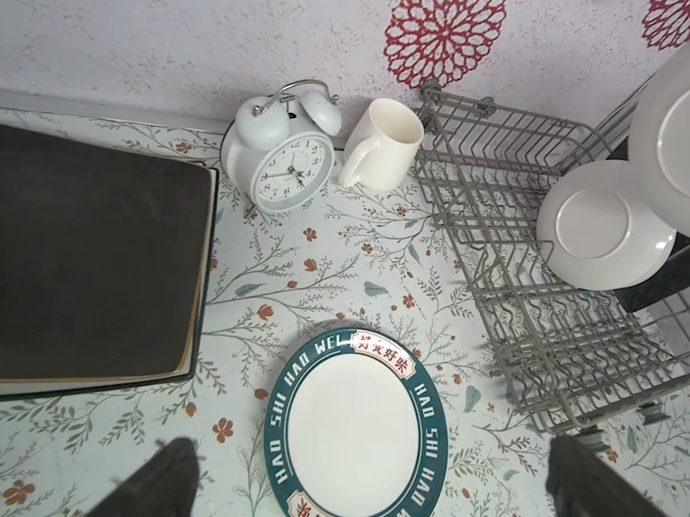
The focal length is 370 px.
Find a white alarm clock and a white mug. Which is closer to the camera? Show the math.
White alarm clock: pixel (275, 154), depth ≈ 33.8 cm
White mug: pixel (385, 138), depth ≈ 43.7 cm
Depths: 33.8 < 43.7
Closer: white alarm clock
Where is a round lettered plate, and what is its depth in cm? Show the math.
Position in the image: (356, 422)
Endpoints: (264, 442), (447, 442)
Apparent size = 447 - 264 = 183 px
Physical size ≈ 17.0 cm
Distance from the camera = focal length * physical size / apparent size = 370 * 17.0 / 183 = 34.4 cm
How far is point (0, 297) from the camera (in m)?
0.251
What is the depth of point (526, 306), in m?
0.509
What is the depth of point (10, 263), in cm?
26.4
